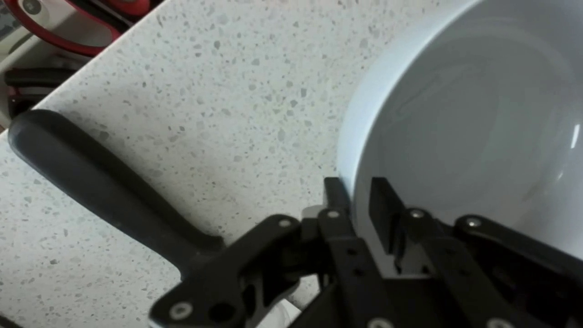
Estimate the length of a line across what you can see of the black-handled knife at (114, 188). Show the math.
True size: about 2.9 cm
Edges: (95, 214), (130, 168)
Apparent size = sqrt((130 - 95)^2 + (214 - 168)^2) = 58 px
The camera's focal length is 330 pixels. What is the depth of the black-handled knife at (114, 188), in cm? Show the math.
Distance = focal length * true size / apparent size = 330 * 2.9 / 58 = 16.5 cm
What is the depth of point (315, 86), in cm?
19.0
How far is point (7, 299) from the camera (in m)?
0.21
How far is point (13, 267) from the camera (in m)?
0.20
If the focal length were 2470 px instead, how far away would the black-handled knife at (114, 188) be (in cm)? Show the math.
Distance = focal length * true size / apparent size = 2470 * 2.9 / 58 = 123.5 cm
